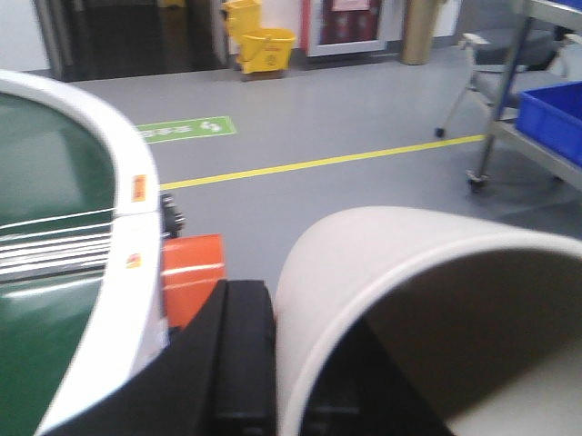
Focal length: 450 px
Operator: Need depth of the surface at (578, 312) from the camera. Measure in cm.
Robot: around 11cm
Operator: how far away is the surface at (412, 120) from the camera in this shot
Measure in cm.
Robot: around 294cm
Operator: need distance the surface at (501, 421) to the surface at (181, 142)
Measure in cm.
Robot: around 268cm
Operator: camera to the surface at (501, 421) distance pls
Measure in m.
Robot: around 0.12m
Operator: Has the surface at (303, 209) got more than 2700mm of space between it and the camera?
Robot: no
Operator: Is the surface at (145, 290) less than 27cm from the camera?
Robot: no
